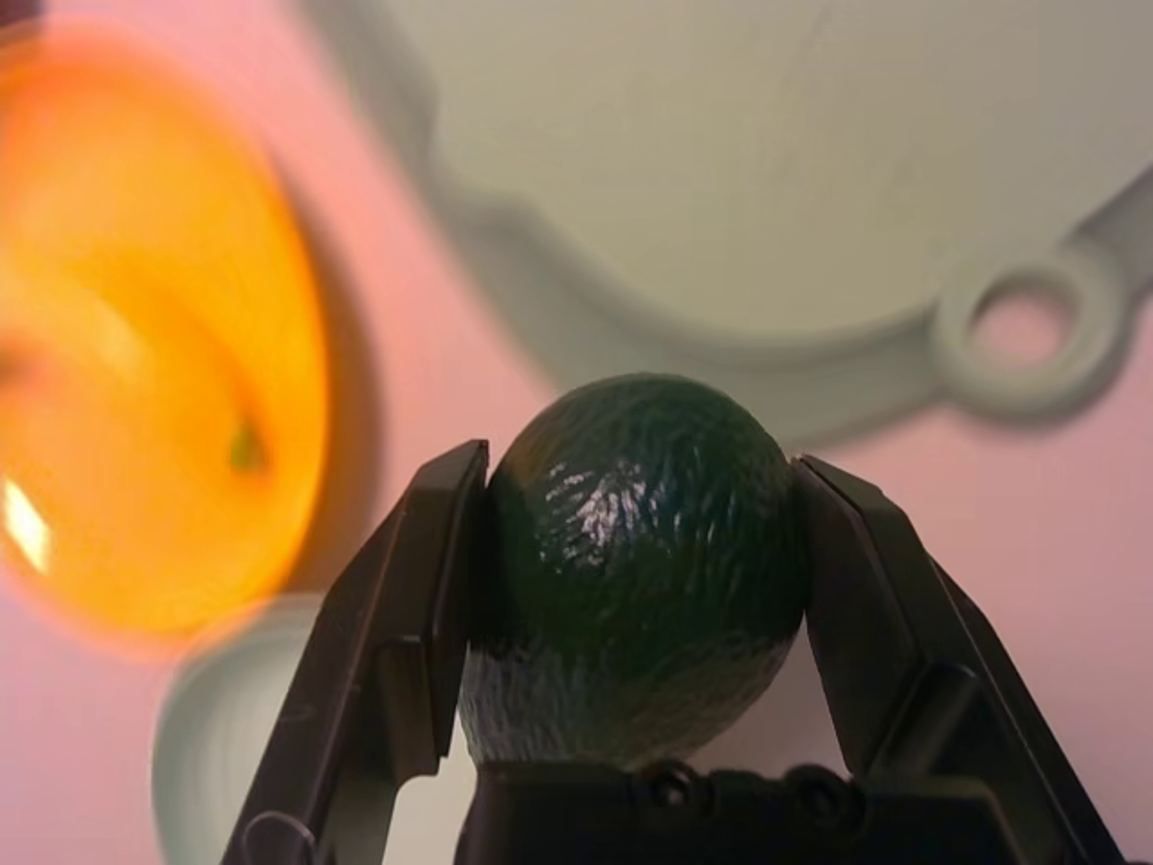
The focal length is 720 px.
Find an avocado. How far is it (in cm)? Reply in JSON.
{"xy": [642, 595], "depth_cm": 10.0}
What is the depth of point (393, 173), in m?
0.211
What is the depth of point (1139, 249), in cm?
14.9
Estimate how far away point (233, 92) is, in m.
0.226
